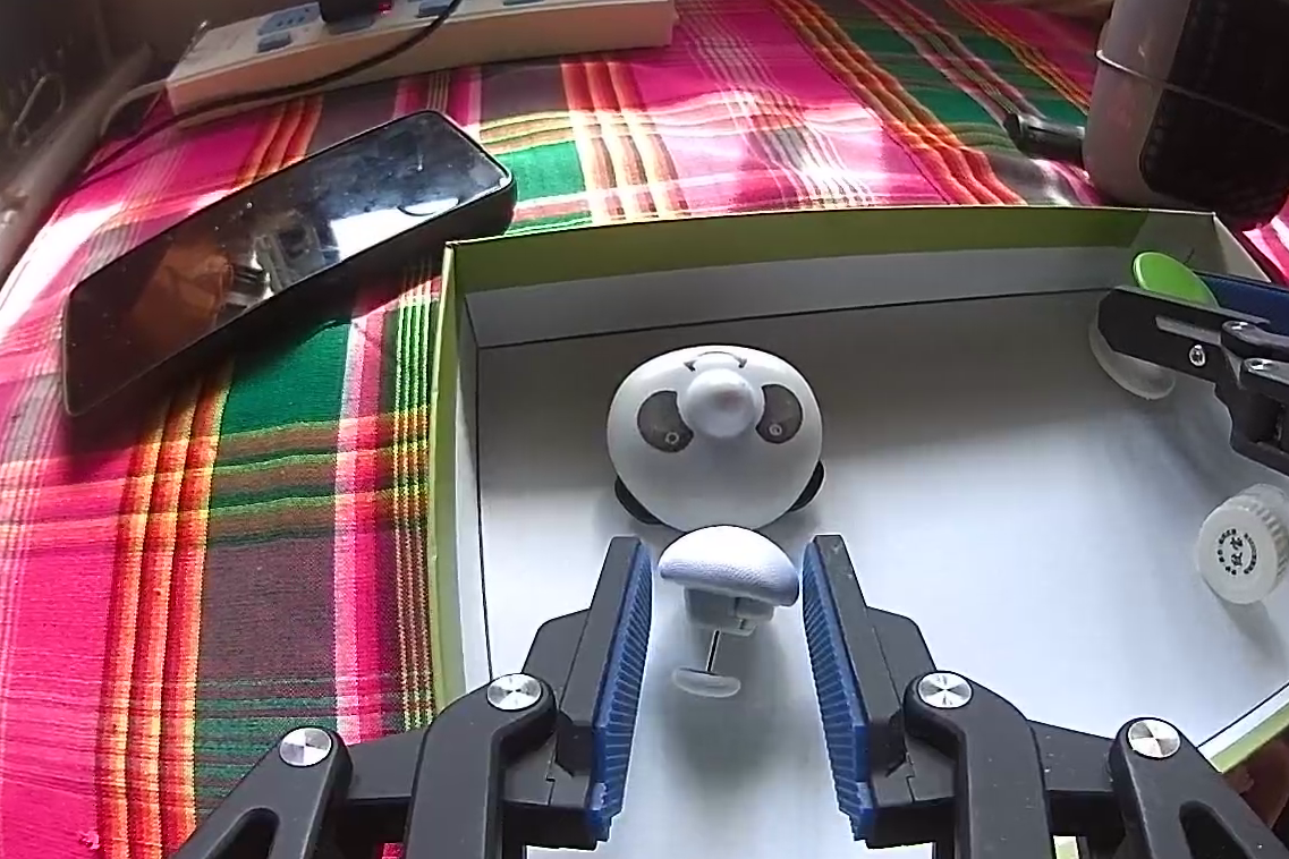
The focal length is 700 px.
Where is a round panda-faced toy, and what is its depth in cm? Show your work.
Location: (713, 435)
Edge pixels: (608, 441), (821, 433)
Size in the image = sqrt((821 - 608)^2 + (441 - 433)^2) = 213 px
Physical size ≈ 4.4 cm
Distance from the camera = focal length * physical size / size in the image = 700 * 4.4 / 213 = 14.5 cm
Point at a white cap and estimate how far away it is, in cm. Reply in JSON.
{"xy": [1243, 543], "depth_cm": 13.2}
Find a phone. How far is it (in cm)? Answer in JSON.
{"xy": [285, 246], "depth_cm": 17.8}
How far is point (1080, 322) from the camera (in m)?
0.199
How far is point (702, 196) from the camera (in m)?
0.221
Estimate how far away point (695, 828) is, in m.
0.106
